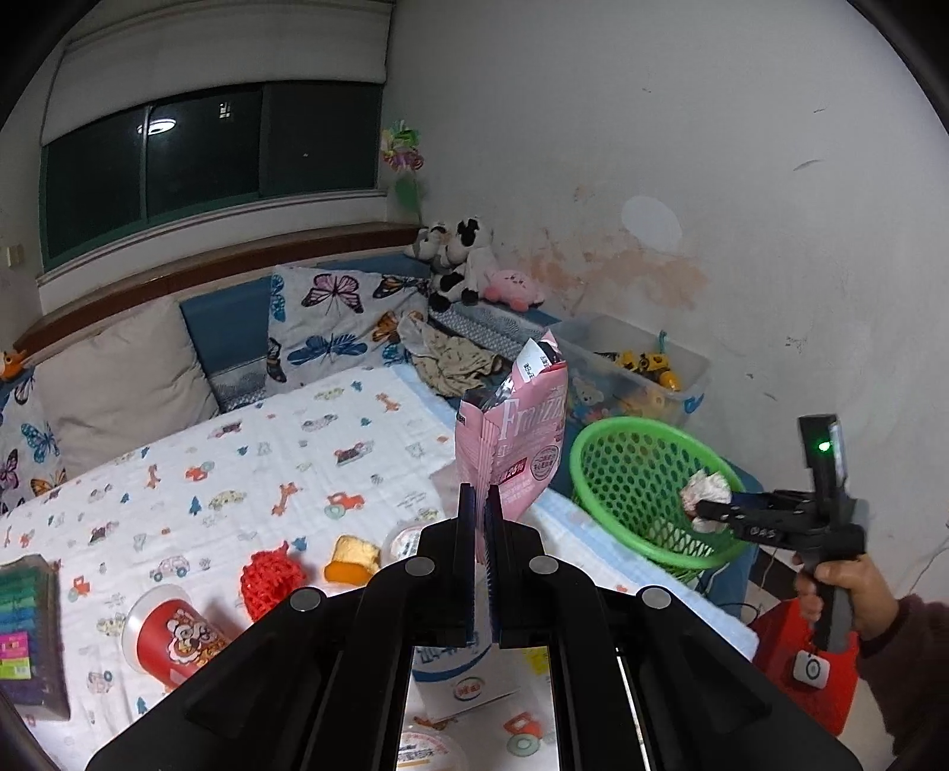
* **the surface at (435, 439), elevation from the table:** 0 mm
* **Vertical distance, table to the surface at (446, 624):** 220 mm
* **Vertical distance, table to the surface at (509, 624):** 221 mm
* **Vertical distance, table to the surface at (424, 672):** 40 mm
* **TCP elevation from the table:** 196 mm
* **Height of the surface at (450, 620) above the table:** 220 mm
